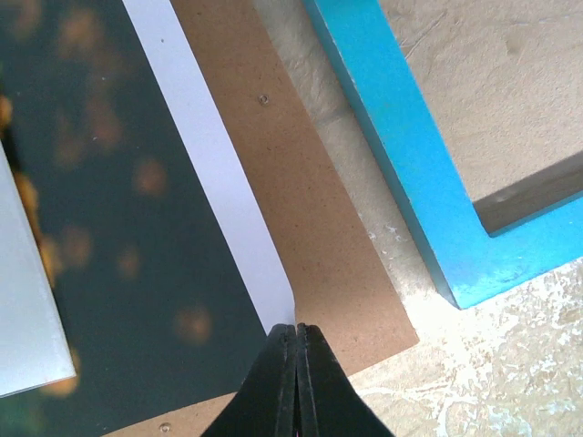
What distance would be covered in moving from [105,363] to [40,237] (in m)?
0.060

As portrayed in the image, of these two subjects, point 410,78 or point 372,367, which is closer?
point 410,78

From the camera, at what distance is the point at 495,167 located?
143 millimetres

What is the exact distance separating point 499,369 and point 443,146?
0.321 ft

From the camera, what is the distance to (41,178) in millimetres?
146

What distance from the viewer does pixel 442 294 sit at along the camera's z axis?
5.54 inches

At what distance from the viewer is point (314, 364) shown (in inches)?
2.69

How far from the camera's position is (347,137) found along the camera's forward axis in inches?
5.67

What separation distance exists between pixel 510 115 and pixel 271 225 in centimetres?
10.5

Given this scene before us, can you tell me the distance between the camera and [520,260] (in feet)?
0.410

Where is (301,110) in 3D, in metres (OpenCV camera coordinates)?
(0.003, -0.043, 0.139)

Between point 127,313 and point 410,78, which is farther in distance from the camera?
point 127,313

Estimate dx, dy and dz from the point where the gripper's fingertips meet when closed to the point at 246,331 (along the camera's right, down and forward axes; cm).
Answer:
(-1.9, 0.9, 3.9)

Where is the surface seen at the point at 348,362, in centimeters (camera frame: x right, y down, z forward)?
(2.3, 5.8, 14.5)

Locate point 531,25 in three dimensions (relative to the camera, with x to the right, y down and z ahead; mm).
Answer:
(94, -77, 139)

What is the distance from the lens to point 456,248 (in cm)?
12.6

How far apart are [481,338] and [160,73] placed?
0.535 feet

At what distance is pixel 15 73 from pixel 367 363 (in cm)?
18.5

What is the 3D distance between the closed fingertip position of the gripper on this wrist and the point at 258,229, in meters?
0.041

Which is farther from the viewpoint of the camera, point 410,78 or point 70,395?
point 70,395

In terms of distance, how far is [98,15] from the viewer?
134mm

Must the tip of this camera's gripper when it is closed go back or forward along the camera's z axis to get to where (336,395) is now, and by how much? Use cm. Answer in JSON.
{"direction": "back", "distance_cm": 3.8}

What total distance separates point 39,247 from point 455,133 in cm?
17.9

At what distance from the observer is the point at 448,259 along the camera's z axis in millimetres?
126

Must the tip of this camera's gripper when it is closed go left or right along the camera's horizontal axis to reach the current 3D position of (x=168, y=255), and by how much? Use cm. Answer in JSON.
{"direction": "left", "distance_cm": 5.0}
